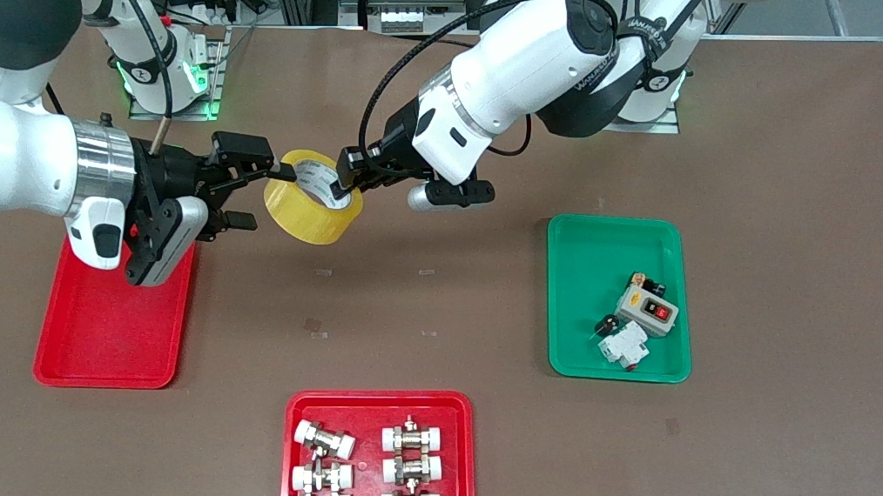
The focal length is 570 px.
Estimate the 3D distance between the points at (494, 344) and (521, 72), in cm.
66.4
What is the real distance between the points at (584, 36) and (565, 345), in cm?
70.6
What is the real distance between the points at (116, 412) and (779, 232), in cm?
136.9
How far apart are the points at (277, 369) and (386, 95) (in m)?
0.661
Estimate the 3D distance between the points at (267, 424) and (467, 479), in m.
0.376
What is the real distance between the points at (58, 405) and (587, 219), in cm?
108.5
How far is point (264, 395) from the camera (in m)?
1.066
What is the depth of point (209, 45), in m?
1.339
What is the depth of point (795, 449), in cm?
103.4
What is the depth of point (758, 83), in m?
1.295
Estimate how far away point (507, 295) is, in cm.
113.3
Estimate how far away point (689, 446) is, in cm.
103.5
